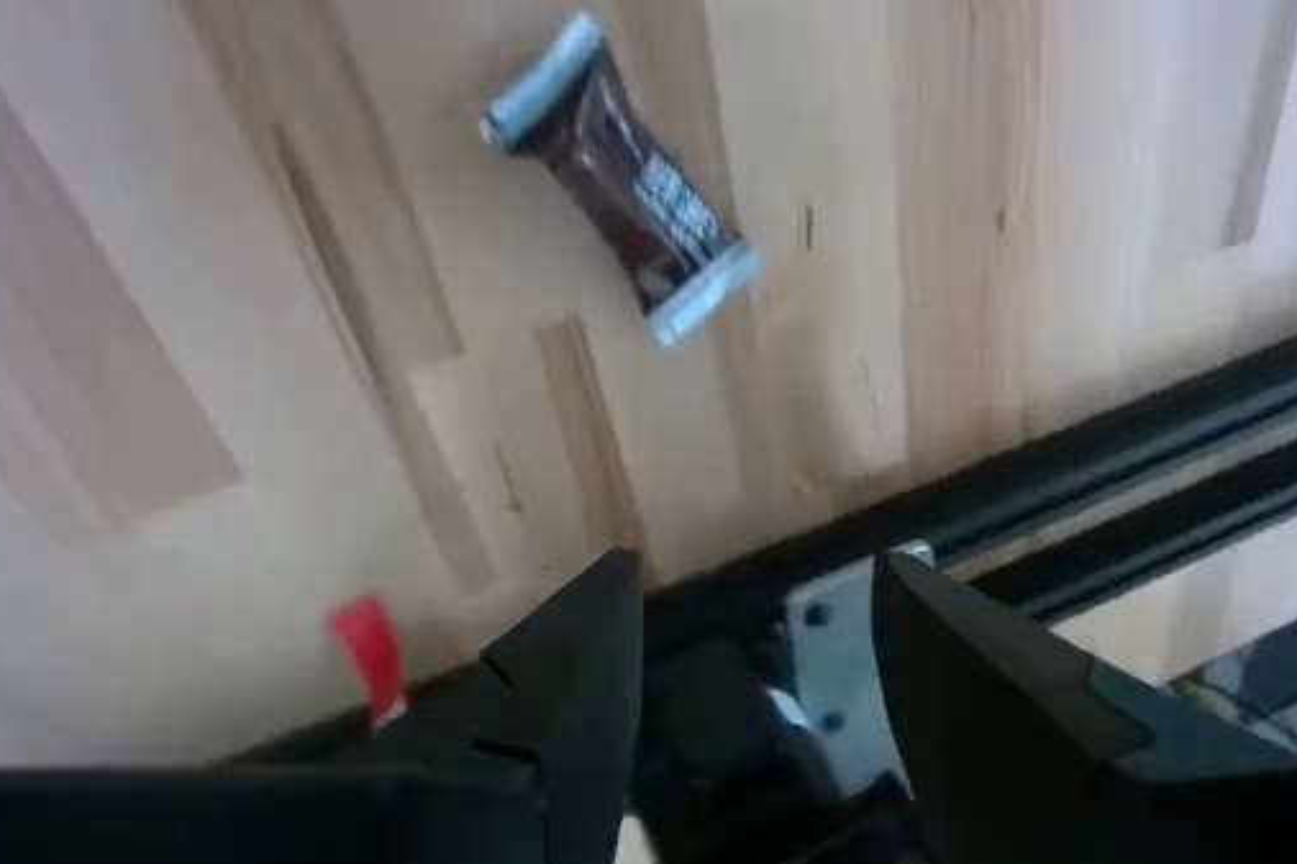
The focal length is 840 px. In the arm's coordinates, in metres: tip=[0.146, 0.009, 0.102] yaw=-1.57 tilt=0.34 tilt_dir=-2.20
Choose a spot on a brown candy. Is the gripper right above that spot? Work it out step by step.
Brown candy: pixel (621, 185)
Going straight down, the gripper lands at: (612, 291)
Error right in the picture ≈ 0.000 m
Error up in the picture ≈ 0.029 m
Picture right, in the arm's axes = (cos(yaw), sin(yaw)) = (cos(-1.57), sin(-1.57)) = (0.001, -1.000)
Picture up, in the arm's axes = (-sin(yaw), cos(yaw)) = (1.000, 0.001)
Move = error right · picture right + error up · picture up = 0.000 · (0.001, -1.000) + 0.029 · (1.000, 0.001) = (0.029, 0.000) m
Goal = tip + move = (0.146, 0.009) + (0.029, 0.000) = (0.175, 0.009) m
Distance to move = √(0.029² + 0.000²) = 0.029 m
Lined up (within 0.02 m)? 0.029 ≥ 0.02, so no
